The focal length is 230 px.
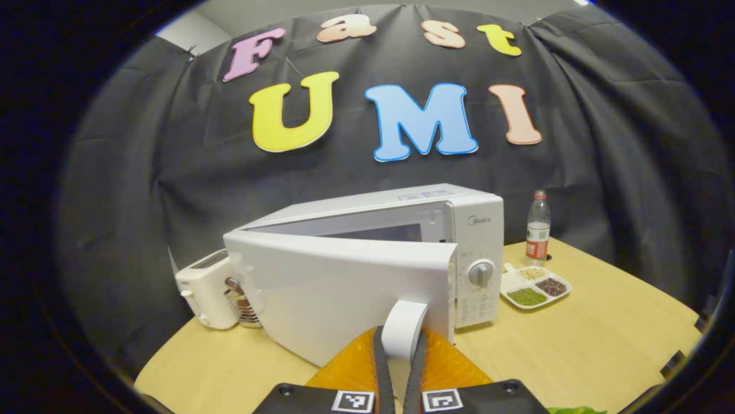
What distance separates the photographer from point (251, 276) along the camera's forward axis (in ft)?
0.873

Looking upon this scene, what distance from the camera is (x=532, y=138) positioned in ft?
2.266

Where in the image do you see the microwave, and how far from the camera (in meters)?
(437,212), 0.309 meters

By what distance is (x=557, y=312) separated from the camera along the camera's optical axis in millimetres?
289

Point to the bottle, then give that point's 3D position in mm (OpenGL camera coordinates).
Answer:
(538, 226), at (438, -48, -468)

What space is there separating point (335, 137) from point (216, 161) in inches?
18.79

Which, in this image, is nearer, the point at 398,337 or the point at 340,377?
the point at 340,377

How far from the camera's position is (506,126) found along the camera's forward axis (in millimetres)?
701

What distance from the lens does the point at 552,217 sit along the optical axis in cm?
68.2

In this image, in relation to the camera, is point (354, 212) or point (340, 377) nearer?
point (340, 377)

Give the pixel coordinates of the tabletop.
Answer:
[601,342]

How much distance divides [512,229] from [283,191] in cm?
83.2

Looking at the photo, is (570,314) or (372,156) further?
(372,156)

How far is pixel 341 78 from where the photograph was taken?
729 mm

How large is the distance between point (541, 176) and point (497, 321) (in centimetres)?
67.5

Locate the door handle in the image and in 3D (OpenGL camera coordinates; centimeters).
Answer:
[405,327], at (2.0, -7.7, -11.1)

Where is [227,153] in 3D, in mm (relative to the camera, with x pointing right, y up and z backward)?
(-534, 238, -729)

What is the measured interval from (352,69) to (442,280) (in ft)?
2.924

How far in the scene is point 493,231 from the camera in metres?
0.294

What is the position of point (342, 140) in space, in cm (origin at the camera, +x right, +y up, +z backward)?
(-8.7, 25.2, -73.4)

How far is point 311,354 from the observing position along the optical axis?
0.256m
